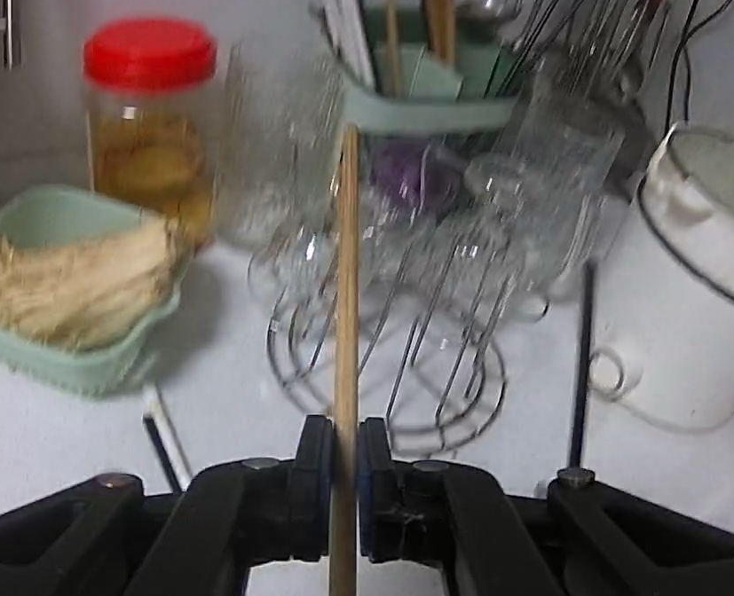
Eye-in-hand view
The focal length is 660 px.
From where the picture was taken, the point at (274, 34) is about 0.474 metres away.
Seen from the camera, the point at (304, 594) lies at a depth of 0.329 metres.
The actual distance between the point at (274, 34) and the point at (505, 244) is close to 0.232 metres.
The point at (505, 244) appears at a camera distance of 0.454 metres.
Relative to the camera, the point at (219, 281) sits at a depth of 0.494 metres.
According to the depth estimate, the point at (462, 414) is 0.447 metres from the camera.
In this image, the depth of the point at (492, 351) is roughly 0.501 metres.
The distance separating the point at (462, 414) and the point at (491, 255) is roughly 0.110 metres.
